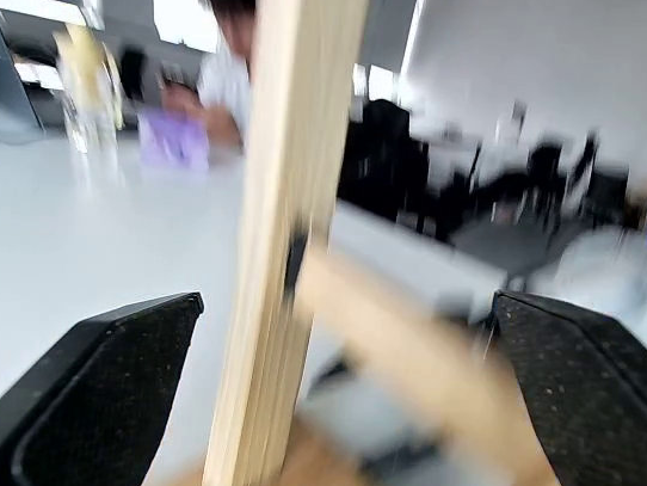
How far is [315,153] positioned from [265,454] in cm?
16.1

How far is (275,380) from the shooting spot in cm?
17.8

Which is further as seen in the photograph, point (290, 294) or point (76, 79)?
point (76, 79)

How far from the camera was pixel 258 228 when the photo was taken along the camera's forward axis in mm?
151

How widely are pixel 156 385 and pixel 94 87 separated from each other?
2.434 feet

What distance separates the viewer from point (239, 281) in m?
0.159

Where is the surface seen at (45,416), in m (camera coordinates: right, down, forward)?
(-0.039, 0.025, 0.050)

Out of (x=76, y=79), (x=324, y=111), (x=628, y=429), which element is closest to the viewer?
(x=628, y=429)

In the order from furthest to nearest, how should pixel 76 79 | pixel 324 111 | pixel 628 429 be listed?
1. pixel 76 79
2. pixel 324 111
3. pixel 628 429

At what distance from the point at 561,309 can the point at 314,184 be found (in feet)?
0.354

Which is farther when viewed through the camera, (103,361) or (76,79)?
(76,79)

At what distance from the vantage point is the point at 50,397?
2.06 inches

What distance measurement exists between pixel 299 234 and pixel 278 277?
2.1 centimetres

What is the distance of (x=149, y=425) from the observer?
0.074 m

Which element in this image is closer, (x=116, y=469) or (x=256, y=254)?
(x=116, y=469)

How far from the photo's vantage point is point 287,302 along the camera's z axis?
0.167 metres

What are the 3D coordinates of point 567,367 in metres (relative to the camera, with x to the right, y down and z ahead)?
(0.046, 0.023, 0.065)

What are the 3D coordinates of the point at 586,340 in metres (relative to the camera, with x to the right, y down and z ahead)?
(0.047, 0.017, 0.061)

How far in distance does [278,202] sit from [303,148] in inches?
0.93

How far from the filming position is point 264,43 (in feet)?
0.440

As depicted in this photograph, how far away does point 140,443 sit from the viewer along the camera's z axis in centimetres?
7.0

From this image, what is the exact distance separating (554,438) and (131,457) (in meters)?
0.083

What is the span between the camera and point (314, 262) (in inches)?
6.44
